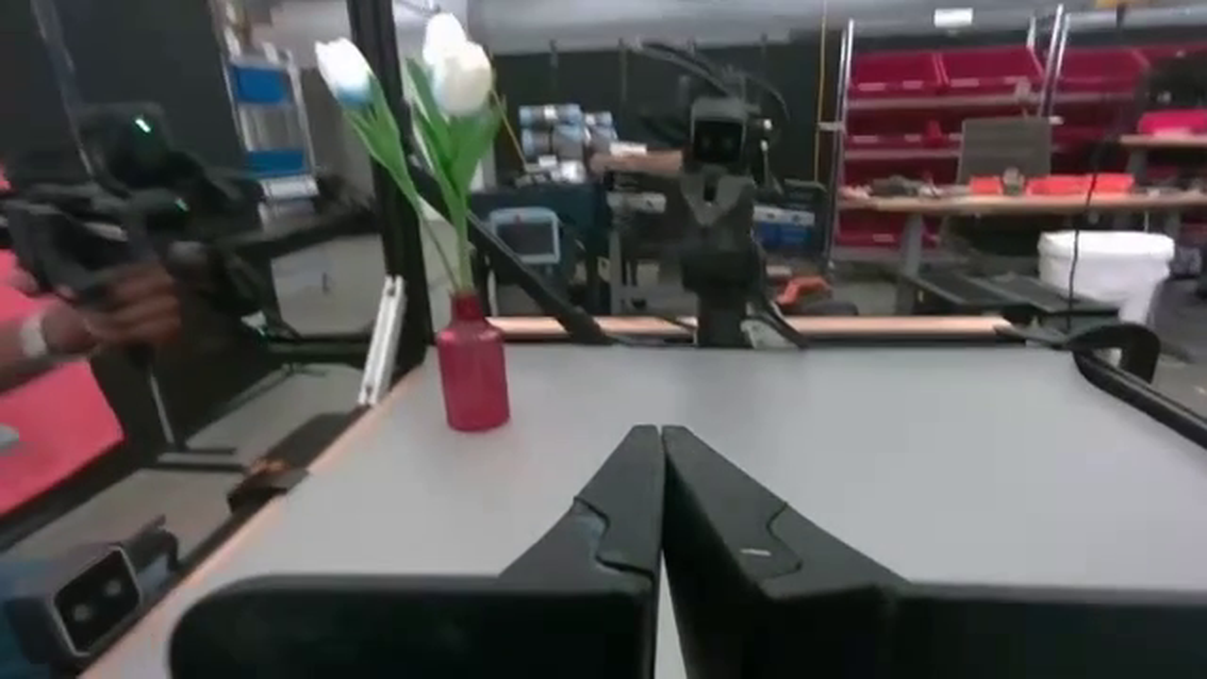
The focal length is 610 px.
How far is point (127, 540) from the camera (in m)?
0.348
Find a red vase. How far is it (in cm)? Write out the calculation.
Pixel: (472, 368)
Edges: (464, 292), (479, 431)
Span in pixels = sqrt((479 - 464)^2 + (431 - 292)^2) = 140 px
True span: about 12.5 cm
Distance = focal length * true span / span in pixels = 610 * 12.5 / 140 = 54.5 cm
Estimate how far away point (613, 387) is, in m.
0.622
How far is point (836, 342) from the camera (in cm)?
71.9
